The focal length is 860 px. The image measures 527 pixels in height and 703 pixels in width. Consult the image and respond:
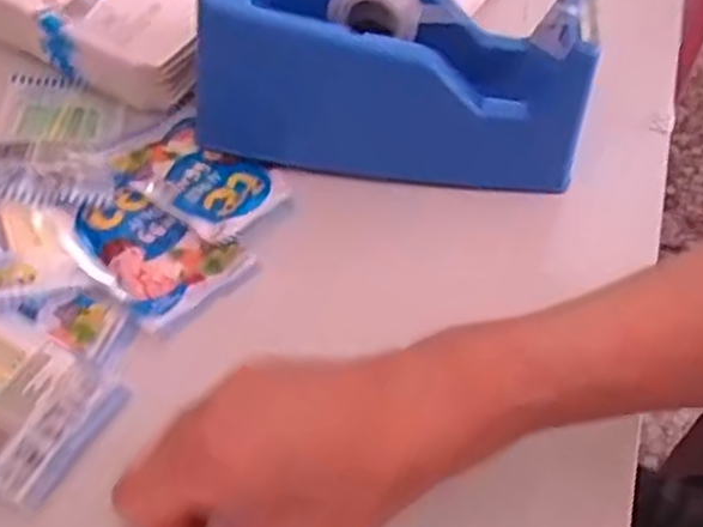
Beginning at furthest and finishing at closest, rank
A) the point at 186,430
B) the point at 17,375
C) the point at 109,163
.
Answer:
the point at 109,163 > the point at 17,375 > the point at 186,430

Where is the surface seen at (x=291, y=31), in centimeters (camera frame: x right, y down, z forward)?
(-2.8, -11.0, 41.0)

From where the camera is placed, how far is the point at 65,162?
457 millimetres

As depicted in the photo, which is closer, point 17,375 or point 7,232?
point 17,375

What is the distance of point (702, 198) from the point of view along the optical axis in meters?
1.343

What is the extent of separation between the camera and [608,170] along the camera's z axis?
0.500 metres

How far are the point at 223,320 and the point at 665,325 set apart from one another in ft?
0.660

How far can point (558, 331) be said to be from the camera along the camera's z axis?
31.5 centimetres

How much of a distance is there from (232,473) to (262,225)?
0.594ft

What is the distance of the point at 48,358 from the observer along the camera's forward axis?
390 millimetres

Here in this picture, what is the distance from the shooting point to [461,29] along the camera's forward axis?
446 millimetres

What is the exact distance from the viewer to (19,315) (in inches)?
15.71

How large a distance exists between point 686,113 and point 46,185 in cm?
125.7

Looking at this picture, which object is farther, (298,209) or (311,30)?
(298,209)

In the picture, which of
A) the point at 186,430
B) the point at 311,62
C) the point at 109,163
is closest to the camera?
the point at 186,430

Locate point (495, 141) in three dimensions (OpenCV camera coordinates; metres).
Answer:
(0.075, -0.064, 0.448)

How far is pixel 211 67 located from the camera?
0.432 metres

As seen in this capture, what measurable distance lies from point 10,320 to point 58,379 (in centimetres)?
3.6

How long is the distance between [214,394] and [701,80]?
1.430 meters

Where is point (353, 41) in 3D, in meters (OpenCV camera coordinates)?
(0.001, -0.106, 0.411)

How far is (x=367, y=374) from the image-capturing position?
0.996 ft

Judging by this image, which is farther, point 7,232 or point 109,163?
point 109,163

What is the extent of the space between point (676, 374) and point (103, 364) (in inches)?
9.74
